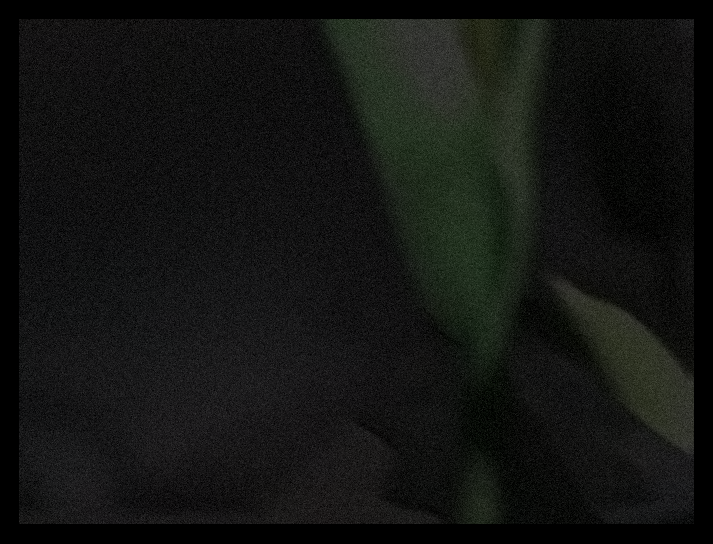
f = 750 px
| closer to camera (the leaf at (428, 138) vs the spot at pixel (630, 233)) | The leaf at (428, 138) |
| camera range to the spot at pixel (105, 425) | 188 millimetres |
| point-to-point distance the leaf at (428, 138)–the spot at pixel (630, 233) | 82 millimetres |
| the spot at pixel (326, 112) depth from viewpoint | 172 millimetres |
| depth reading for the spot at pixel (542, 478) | 71 millimetres |
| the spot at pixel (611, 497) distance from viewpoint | 60 millimetres |
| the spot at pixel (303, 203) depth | 175 millimetres |
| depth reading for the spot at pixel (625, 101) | 141 millimetres |
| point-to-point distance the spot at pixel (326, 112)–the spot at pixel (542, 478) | 117 millimetres |
